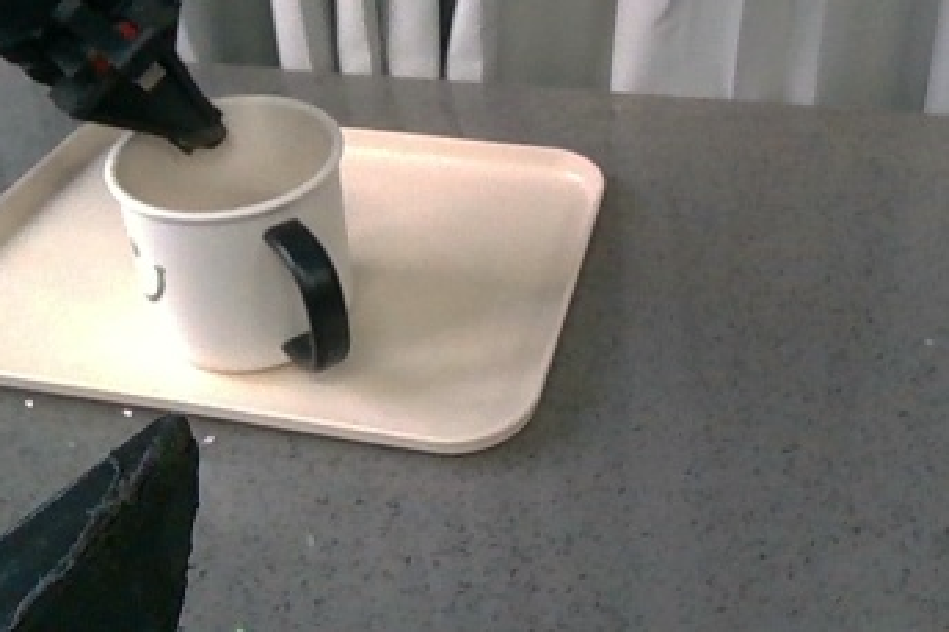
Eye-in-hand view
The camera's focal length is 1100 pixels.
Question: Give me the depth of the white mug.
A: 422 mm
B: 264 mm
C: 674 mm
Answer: A

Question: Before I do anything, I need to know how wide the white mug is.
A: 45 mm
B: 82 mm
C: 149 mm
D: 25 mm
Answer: B

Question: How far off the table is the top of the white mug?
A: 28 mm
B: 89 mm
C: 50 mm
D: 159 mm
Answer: B

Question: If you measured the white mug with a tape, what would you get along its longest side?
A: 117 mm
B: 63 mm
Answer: A

